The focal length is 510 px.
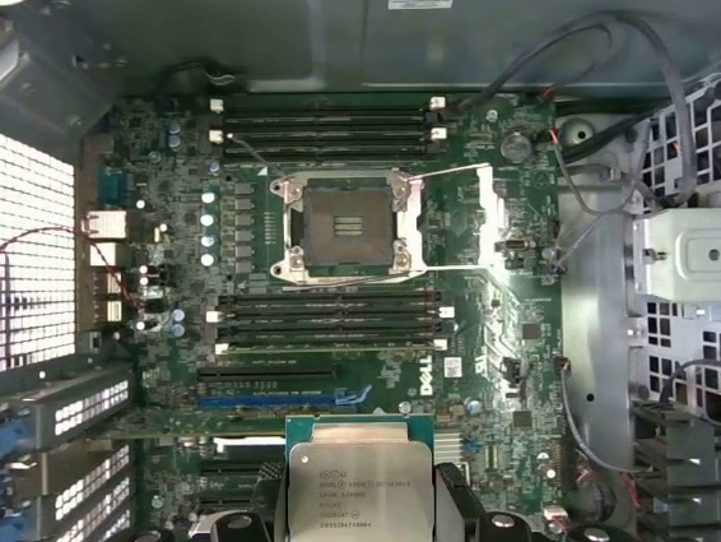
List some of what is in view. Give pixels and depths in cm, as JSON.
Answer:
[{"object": "motherboard", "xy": [168, 343], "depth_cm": 32.9}, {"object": "cpu", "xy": [348, 496], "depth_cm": 14.3}]

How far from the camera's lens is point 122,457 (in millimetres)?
306

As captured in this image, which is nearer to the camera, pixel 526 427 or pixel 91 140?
pixel 91 140

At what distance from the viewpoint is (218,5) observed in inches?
9.10

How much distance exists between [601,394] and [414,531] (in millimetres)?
263

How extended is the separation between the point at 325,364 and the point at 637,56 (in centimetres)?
26.6

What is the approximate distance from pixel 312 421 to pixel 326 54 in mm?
221

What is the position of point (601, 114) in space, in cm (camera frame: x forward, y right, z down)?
(36.7, 17.4, -11.3)

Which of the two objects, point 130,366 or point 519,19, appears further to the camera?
point 130,366

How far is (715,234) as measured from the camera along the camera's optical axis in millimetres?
264

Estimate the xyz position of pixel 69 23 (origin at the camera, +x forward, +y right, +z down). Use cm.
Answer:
(23.4, -13.9, -11.8)

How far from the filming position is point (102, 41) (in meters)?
0.259

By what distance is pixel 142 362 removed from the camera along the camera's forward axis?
329 millimetres

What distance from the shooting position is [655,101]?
36.3 centimetres

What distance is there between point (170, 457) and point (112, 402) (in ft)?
0.198

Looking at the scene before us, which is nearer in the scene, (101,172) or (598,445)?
(101,172)

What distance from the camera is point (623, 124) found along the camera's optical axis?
0.358 m

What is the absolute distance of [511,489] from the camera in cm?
33.6
